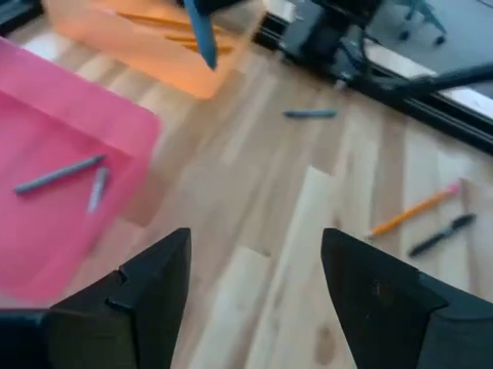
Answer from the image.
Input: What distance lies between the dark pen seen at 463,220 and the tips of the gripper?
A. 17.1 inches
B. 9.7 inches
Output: A
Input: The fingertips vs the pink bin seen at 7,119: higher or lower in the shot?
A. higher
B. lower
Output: B
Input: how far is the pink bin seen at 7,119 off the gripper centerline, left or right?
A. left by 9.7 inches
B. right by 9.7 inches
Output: A
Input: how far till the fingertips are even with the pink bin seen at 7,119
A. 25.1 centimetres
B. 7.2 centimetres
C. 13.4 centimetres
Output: A
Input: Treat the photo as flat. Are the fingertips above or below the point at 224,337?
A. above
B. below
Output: A
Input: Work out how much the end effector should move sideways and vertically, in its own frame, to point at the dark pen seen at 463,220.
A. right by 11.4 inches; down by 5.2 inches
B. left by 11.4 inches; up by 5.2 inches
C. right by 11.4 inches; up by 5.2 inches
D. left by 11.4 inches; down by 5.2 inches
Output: A
